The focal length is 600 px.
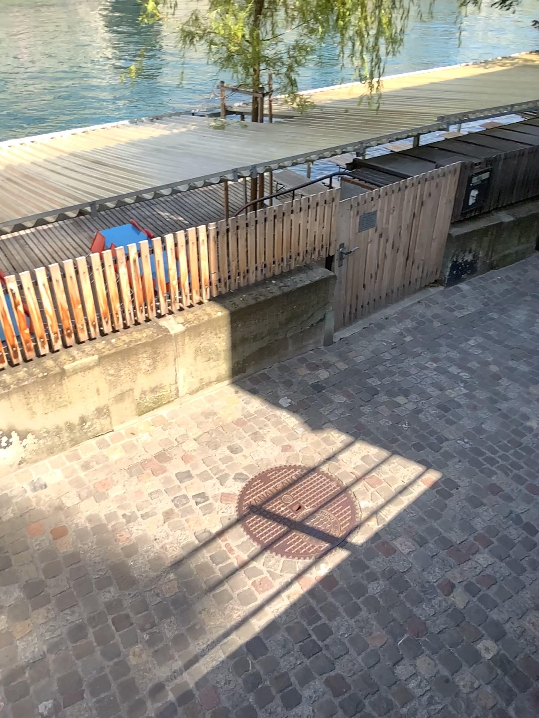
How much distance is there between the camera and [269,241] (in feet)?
14.1

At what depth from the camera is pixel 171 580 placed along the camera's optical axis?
313 centimetres

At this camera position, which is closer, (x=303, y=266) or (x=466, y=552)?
(x=466, y=552)

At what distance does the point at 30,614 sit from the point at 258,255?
265 centimetres

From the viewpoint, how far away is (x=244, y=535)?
11.1 ft

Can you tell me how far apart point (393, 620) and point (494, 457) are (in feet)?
4.98

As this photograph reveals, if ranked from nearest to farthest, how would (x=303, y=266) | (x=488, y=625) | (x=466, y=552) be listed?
(x=488, y=625) < (x=466, y=552) < (x=303, y=266)

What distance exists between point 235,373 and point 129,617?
2073 millimetres

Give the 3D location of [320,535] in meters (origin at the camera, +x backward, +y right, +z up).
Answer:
(-3.42, 0.28, -1.03)

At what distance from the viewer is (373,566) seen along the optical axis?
3254 millimetres

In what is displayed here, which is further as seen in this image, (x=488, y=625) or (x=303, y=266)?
(x=303, y=266)

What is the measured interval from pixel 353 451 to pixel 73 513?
1.82m

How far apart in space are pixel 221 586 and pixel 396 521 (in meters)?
1.10

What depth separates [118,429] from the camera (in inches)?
160

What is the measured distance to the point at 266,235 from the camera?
4273mm

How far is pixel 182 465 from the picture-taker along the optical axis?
3.85 metres

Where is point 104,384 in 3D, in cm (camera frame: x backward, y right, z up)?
(-381, -106, -17)

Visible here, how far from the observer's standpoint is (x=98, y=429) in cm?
399

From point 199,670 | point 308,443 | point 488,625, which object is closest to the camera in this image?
point 199,670

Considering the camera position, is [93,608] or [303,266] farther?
[303,266]

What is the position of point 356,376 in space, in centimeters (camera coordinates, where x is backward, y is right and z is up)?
(-478, 69, -15)

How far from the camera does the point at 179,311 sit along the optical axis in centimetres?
399

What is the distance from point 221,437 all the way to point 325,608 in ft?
4.68
